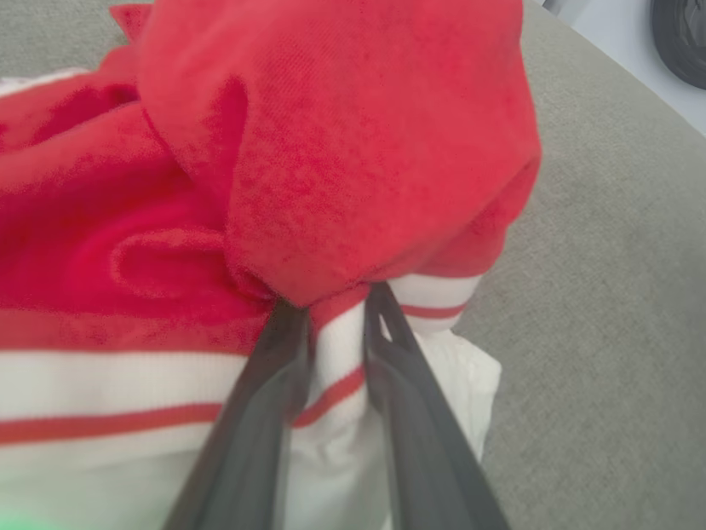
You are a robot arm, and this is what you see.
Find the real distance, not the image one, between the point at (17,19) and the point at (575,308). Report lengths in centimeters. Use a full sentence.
The Euclidean distance from the point at (17,19) to the point at (575,308) measures 27 cm.
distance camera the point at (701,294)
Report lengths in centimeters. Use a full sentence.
From the viewpoint of this photo, the point at (701,294) is 22 cm away.
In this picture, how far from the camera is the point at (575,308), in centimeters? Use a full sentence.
From the lens, the point at (575,308) is about 18 cm away.
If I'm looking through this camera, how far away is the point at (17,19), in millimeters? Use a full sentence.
Looking through the camera, the point at (17,19) is about 167 mm away.
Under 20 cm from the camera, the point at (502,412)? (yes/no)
yes
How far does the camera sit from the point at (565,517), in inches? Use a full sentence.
From the lens, the point at (565,517) is about 5 in away.
